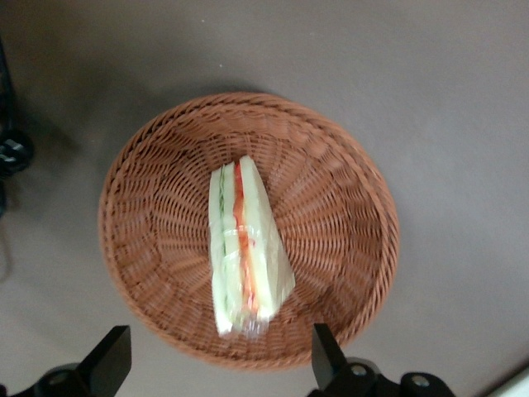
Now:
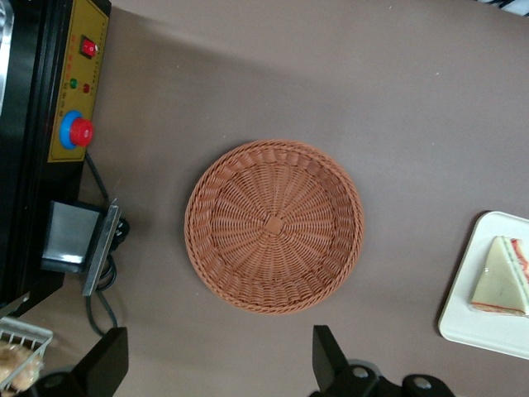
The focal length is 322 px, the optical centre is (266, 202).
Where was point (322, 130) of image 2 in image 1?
[387, 117]
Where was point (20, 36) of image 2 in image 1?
out of view
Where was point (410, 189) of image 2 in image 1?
[482, 264]
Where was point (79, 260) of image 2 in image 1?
out of view
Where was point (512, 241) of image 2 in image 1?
out of view
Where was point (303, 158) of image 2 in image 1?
[334, 155]
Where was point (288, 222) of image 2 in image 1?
hidden
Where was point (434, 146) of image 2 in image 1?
out of view
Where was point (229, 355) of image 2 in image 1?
[134, 367]
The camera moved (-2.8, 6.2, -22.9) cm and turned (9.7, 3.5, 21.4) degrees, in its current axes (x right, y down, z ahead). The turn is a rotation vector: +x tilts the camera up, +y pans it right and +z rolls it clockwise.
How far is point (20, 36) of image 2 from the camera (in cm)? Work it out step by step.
Same point in image 1: out of view, so can't triangulate
Estimated depth ≈ 37.1 cm
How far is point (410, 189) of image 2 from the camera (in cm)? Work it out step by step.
Same point in image 1: (482, 264)
Lens distortion: small
Without the rotation = (482, 264) rotated by (-9.7, -3.5, -21.4) degrees = (477, 238)
Disparity in x = 477 − 410 = 67 px
Pixels from centre = 477 − 266 = 211 px
Depth = (focal length × move right − pixels from centre × move ahead) ÷ disparity = (322 × (-2.8) − 211 × (-22.9)) ÷ 67 = (-901.6 − (-4831.9)) ÷ 67 = 3930.3 ÷ 67 = 58.7 cm
